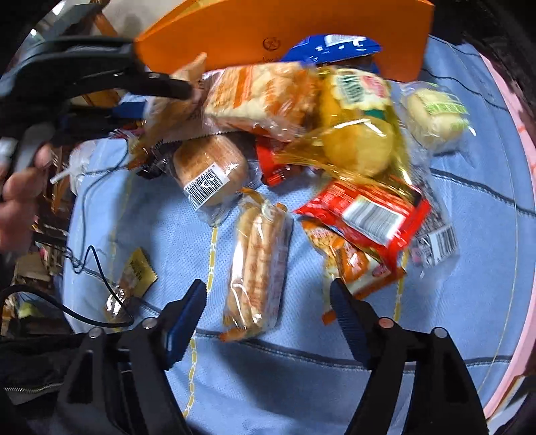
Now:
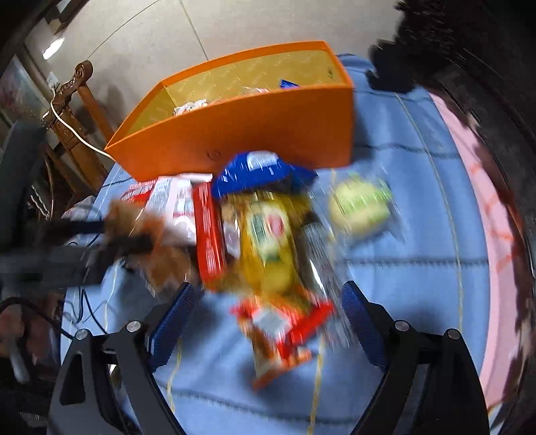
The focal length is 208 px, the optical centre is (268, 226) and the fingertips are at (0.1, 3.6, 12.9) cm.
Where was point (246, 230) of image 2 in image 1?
[330, 92]
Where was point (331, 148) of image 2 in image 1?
[401, 60]
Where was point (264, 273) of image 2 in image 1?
[362, 134]
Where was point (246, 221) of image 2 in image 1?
[328, 84]
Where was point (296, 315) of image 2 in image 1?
[401, 207]
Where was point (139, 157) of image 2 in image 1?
[175, 48]
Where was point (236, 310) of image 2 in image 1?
[308, 207]
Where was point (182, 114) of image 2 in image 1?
out of view
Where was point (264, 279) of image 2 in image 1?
[362, 144]
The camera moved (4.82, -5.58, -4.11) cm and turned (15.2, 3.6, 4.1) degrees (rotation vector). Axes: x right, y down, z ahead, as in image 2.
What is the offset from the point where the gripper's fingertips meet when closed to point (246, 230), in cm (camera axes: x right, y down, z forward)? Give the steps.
Same point in image 1: (330, 92)
Lens distortion: too large to triangulate
Depth ≈ 15.6 cm
Right of the camera = (x − centre x) × depth ÷ focal length = (246 − 268) × 15.6 ÷ 208 = -1.6 cm
Down from the camera = (y − centre y) × depth ÷ focal length = (230 − 226) × 15.6 ÷ 208 = 0.3 cm
From the fingertips = (right, down, depth) − fingertips = (-1.6, 0.3, 15.6) − (0.1, 3.6, 12.9) = (-1.7, -3.3, 2.7) cm
If I closed now, would that point be between the fingertips? no
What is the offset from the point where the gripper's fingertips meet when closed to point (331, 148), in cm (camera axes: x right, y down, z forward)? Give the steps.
Same point in image 1: (401, 60)
Lens distortion: too large to triangulate
Depth ≈ 21.3 cm
Right of the camera ≈ 7.0 cm
Down from the camera ≈ -8.8 cm
From the fingertips = (right, down, depth) − fingertips = (7.0, -8.8, 21.3) − (0.1, 3.6, 12.9) = (6.9, -12.4, 8.4) cm
If I closed now, would that point be between the fingertips? no
